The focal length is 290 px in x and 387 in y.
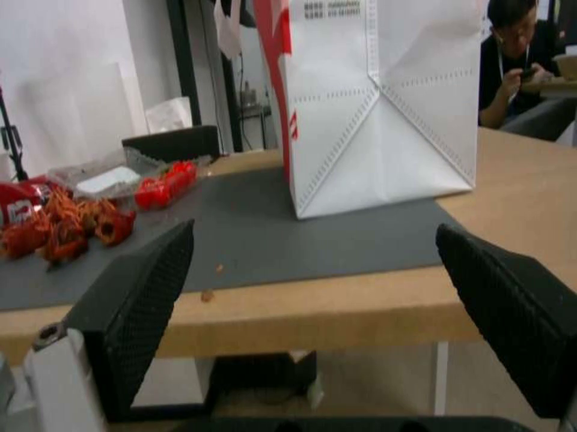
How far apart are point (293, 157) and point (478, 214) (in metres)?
0.187

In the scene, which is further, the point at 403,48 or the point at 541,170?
the point at 541,170

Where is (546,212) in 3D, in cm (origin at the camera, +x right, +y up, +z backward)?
(23.8, 0.5, -26.6)

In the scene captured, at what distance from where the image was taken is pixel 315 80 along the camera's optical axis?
296 mm

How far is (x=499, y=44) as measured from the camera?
1592 millimetres

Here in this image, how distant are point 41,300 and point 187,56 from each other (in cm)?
80.8

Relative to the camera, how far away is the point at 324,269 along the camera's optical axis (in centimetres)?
23.3

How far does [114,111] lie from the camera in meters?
0.822

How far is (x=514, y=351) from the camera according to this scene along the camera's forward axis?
81 millimetres

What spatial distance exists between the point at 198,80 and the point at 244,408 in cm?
98.3

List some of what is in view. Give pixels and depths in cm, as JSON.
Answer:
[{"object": "takeout bag", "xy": [372, 102], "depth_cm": 30.7}]

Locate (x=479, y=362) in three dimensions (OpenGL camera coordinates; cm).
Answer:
(77.8, -43.9, -117.8)

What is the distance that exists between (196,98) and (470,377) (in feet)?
4.246

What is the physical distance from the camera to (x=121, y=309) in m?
0.073

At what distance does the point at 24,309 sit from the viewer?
0.254 m

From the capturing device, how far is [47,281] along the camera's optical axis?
291mm

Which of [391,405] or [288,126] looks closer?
[288,126]

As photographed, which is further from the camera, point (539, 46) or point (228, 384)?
point (539, 46)
